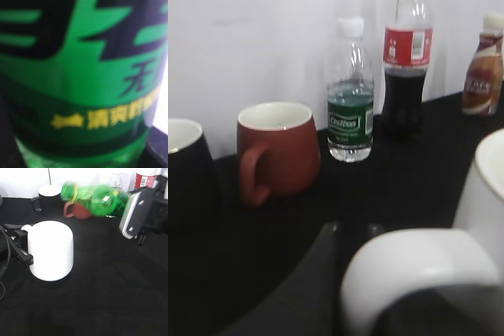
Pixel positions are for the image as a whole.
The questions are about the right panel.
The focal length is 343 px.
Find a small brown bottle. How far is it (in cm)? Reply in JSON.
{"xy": [485, 66], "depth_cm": 51.1}
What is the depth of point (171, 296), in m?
0.26
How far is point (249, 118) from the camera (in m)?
0.38
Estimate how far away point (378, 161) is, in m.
0.42
